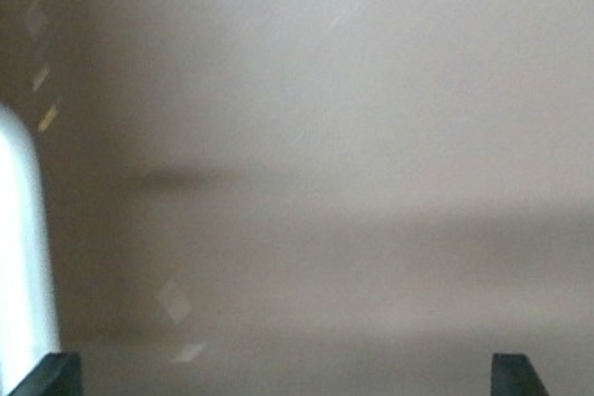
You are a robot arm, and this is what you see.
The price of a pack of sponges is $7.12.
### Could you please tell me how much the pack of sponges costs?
The pack of sponges costs $7.12.

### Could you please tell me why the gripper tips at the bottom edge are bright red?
They're actually dark, not red.

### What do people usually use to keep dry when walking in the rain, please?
An umbrella or a raincoat.

### how to center the jaws on the spot near x=15, y=244? left or right, up or down, how much
Answer in centimeters. Roughly is fine. Reply in plain English.
In the plane normal to the approach direction, the tool must move to align with the spot near x=15, y=244 by 6 cm left and 3 cm up.

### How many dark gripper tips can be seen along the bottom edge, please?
There are two dark gripper tips along the bottom edge.

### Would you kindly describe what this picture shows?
It is a blurry view of a plain brownish-grey surface with soft shadows, a bright white shape at the left edge, and dark gripper tips at the bottom corners.

